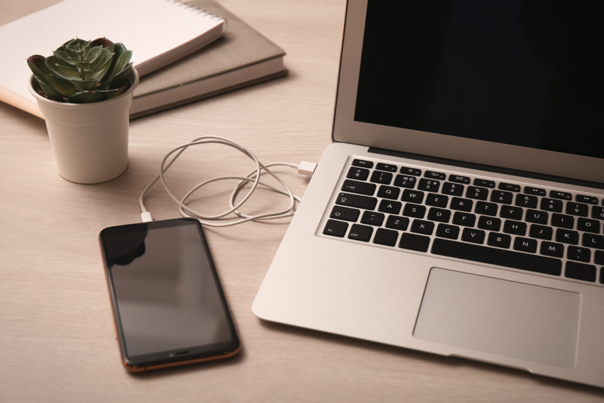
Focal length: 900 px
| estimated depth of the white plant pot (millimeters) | 678 |
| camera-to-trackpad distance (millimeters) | 595 |
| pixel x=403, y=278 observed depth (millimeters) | 617 |
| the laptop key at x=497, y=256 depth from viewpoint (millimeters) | 630 |
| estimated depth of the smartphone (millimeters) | 600 |
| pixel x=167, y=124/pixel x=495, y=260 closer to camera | pixel x=495, y=260 |
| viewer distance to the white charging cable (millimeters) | 719 |
